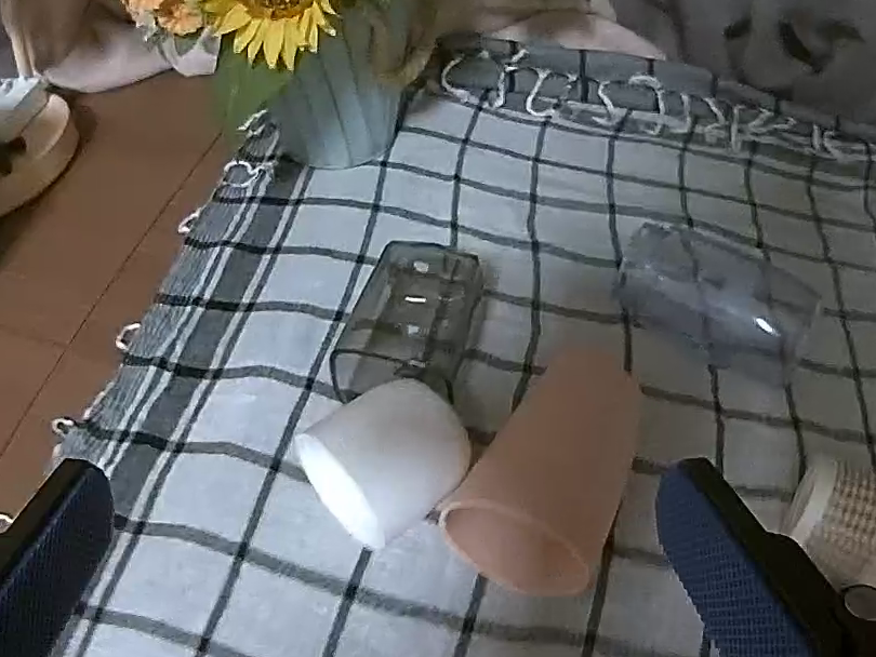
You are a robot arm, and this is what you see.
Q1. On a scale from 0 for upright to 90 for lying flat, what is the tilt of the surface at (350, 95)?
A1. 12°

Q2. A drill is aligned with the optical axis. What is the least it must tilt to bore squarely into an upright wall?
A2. 51°

